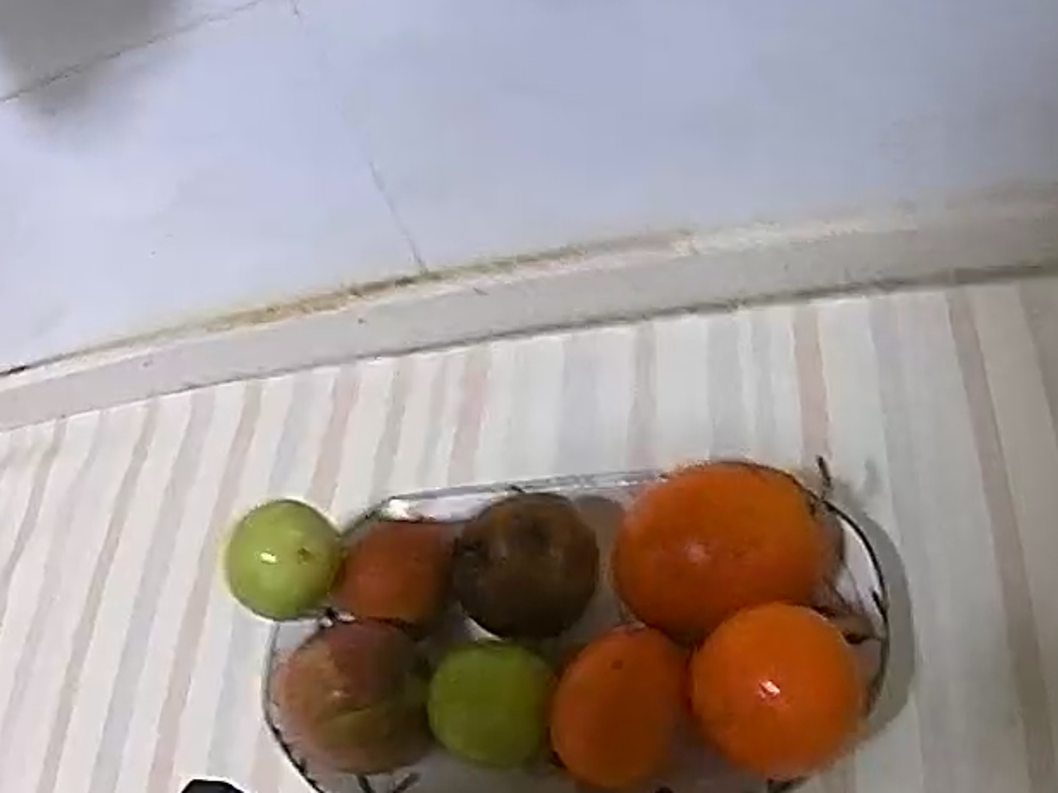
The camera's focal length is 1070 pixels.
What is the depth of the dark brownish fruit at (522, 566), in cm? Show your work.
Physical size ~ 5.9 cm
Edges: (454, 566), (598, 566)
Apparent size = 598 - 454 = 144 px
Depth = focal length * physical size / apparent size = 1070 * 5.9 / 144 = 43.8 cm
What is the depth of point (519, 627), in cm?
43.3
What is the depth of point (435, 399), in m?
0.570
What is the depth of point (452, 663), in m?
0.408
